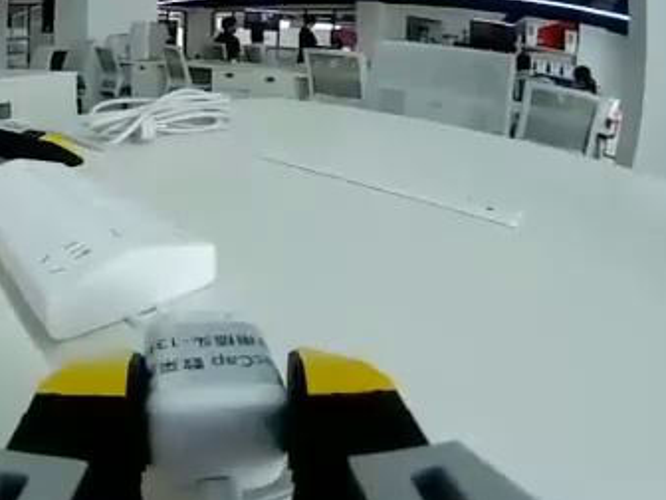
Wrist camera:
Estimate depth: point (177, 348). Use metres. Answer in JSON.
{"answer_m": 0.11}
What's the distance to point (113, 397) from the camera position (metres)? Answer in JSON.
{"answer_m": 0.08}
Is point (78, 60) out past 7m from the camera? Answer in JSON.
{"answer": false}
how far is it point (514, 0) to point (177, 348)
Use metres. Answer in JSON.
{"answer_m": 6.13}
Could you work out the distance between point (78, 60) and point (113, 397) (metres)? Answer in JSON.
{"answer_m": 5.09}
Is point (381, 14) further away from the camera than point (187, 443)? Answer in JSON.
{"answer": true}
